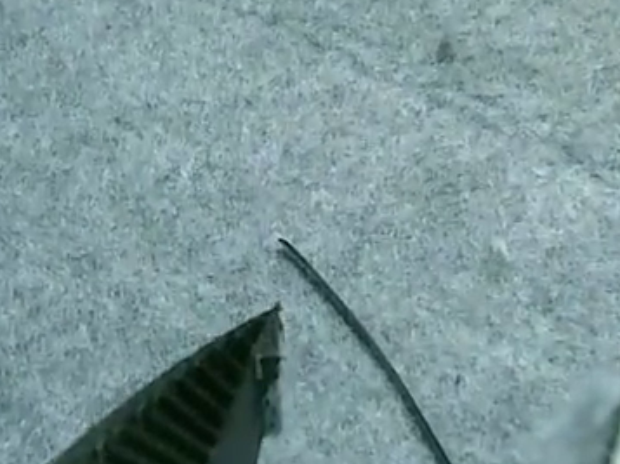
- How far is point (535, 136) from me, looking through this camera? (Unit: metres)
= 0.197
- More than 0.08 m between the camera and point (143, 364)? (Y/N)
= Y.
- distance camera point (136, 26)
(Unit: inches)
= 9.6
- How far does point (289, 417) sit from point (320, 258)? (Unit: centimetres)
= 4.1
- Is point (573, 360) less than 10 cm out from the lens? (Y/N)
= N.
